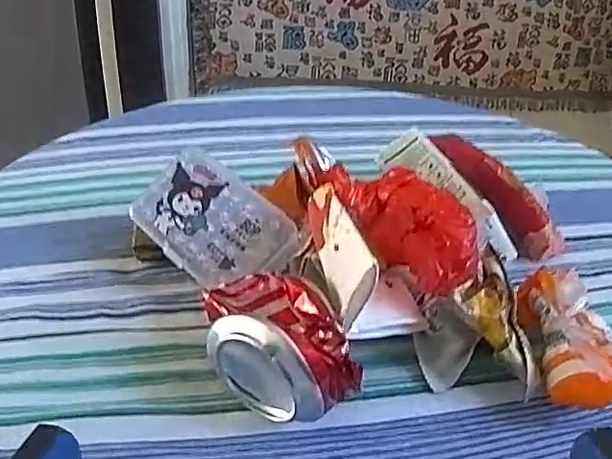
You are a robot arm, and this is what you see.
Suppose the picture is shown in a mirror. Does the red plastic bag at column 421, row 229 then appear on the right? No
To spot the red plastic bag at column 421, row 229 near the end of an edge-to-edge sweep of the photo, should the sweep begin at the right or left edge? Left
